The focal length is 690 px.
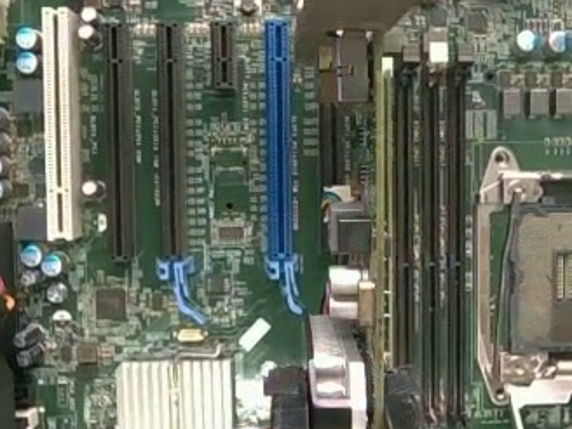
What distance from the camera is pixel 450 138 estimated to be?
0.868 ft

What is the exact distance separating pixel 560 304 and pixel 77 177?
0.195m

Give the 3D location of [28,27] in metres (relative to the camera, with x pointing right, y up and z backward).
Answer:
(-0.098, 0.072, -0.261)

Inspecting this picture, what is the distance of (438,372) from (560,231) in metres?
0.074

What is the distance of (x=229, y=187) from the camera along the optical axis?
0.879 feet

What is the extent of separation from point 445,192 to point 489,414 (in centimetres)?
9.0

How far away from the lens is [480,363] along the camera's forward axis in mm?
274

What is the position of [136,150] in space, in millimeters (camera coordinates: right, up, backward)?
(-57, 25, -266)

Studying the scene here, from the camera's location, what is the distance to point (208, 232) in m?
0.269

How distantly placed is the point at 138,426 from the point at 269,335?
6.1 centimetres

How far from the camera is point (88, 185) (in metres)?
0.256

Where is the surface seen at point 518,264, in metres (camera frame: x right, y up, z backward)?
(0.092, -0.019, -0.269)

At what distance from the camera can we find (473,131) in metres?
0.266

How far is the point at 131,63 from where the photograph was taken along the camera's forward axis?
10.37 inches

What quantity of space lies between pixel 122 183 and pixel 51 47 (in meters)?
0.056

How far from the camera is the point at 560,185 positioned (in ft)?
0.874

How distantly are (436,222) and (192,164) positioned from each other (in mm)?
97

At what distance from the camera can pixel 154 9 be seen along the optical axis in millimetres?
262
